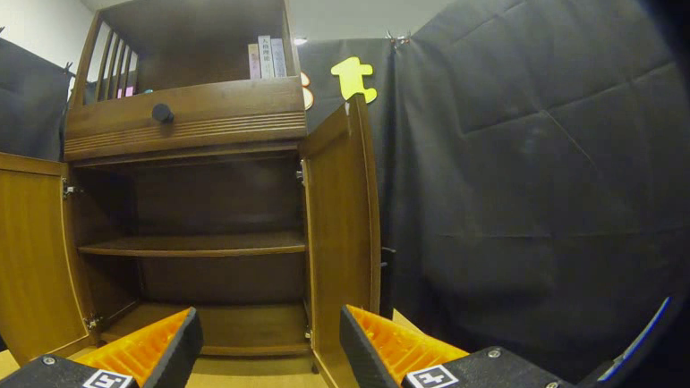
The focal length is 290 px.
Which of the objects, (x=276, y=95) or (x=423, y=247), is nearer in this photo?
(x=276, y=95)

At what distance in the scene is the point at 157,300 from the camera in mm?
749

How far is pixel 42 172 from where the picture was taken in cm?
31.9

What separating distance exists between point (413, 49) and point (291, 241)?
110.6cm

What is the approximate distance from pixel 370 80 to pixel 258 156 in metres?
0.920

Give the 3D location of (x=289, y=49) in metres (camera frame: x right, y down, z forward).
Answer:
(-0.116, -0.401, 0.612)

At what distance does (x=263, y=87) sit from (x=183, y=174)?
0.467 meters

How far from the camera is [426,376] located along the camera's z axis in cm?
7.4

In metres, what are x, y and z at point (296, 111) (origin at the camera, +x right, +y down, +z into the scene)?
(-0.091, -0.188, 0.545)

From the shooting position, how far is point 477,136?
0.863m

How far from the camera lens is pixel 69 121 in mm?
399

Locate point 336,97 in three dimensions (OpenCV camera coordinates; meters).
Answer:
(-0.020, -0.509, 1.271)

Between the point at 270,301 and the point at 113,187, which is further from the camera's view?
the point at 270,301

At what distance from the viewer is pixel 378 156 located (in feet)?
4.194

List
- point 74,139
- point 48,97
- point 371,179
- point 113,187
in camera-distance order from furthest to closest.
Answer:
point 48,97, point 113,187, point 74,139, point 371,179

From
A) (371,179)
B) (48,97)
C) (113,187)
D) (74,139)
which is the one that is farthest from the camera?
(48,97)

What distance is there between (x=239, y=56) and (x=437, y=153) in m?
0.807

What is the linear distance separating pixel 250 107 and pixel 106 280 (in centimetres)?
63.0

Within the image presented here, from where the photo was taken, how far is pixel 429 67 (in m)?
1.054

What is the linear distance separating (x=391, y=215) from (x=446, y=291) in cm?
47.6

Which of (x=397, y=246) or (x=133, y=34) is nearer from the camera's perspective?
(x=133, y=34)

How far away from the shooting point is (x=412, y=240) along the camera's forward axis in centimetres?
115.7

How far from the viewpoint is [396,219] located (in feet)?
4.160
